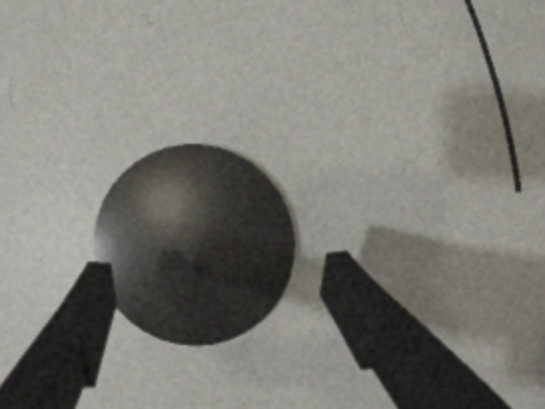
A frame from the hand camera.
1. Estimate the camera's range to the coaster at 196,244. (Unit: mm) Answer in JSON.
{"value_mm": 150}
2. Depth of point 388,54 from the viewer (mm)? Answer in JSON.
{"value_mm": 159}
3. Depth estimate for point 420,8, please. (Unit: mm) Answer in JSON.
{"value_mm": 161}
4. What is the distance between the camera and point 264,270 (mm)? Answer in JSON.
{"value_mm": 151}
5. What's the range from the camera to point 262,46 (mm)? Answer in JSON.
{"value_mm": 157}
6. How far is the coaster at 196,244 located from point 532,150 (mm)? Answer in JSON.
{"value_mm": 182}
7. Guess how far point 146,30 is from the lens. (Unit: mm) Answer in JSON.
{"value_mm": 154}
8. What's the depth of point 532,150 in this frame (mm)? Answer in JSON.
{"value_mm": 163}
